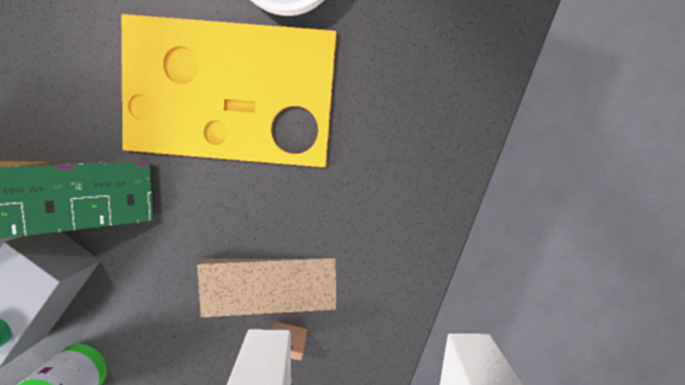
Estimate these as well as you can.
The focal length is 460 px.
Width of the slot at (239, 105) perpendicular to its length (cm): 1.0
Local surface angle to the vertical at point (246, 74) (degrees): 90
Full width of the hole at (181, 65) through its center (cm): 3.1
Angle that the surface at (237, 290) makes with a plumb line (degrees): 81
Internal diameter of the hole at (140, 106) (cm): 2.1
